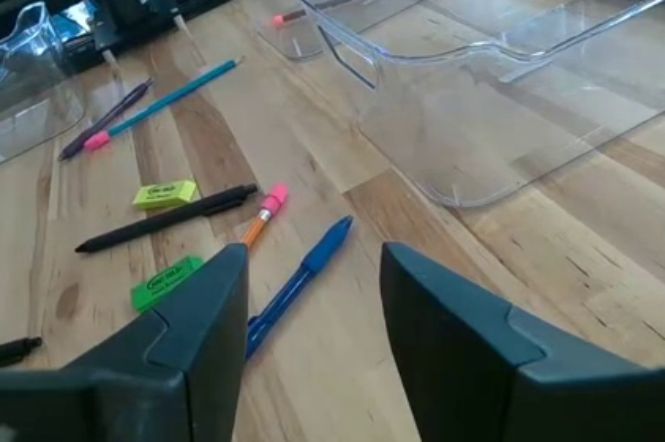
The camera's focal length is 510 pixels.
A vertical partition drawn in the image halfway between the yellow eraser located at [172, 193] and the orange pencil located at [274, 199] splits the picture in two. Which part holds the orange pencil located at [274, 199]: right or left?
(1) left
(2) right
(2)

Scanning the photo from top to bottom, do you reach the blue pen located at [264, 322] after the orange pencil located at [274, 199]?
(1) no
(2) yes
(2)

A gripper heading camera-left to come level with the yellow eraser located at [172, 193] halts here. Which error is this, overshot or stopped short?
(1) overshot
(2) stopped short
(2)

